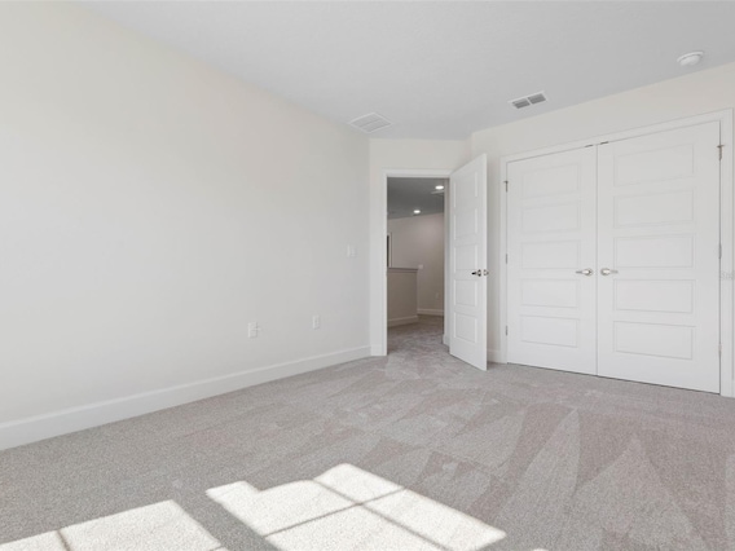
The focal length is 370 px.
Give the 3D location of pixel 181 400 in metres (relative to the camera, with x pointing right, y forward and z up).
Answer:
(-1.33, 2.60, -0.89)

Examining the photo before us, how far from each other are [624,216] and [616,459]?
2328 millimetres

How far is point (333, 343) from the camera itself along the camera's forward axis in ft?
12.8

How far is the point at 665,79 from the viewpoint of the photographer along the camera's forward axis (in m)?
3.20

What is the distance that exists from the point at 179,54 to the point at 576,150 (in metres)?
3.50

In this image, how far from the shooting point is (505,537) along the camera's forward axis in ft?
4.21

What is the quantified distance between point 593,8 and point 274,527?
3.18 m

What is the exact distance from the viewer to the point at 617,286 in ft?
11.3

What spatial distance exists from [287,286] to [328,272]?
1.81 feet

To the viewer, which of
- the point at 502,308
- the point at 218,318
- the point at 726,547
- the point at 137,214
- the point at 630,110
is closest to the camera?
the point at 726,547

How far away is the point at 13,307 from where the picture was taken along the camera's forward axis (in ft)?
6.23

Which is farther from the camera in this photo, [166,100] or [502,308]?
[502,308]

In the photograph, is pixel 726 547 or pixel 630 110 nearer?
pixel 726 547

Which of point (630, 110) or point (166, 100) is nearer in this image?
point (166, 100)

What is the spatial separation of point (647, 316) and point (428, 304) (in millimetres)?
6471

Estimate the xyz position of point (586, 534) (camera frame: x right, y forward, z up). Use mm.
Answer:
(746, 1313, -887)

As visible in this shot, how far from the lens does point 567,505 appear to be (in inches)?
58.3

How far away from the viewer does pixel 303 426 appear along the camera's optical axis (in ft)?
7.32

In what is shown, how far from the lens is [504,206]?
4067 mm

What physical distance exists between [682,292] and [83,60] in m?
4.61

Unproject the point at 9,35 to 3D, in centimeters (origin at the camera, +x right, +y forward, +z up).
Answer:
(-190, 190, 127)

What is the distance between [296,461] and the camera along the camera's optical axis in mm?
1797

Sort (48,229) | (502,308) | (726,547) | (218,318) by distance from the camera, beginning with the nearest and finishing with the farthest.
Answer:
(726,547) → (48,229) → (218,318) → (502,308)
